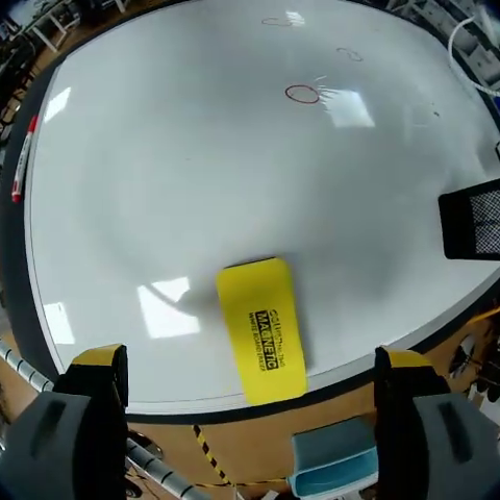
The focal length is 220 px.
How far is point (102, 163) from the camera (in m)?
0.17
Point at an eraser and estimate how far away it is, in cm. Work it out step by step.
Location: (260, 329)
Edges: (230, 339), (298, 324)
Size in the image = √((298 − 230)² + (339 − 324)²) = 70 px
Actual size ≈ 4.7 cm
Distance from the camera = focal length × actual size / size in the image = 220 × 4.7 / 70 = 14.8 cm
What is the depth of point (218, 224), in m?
0.17
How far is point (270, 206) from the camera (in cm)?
16.7
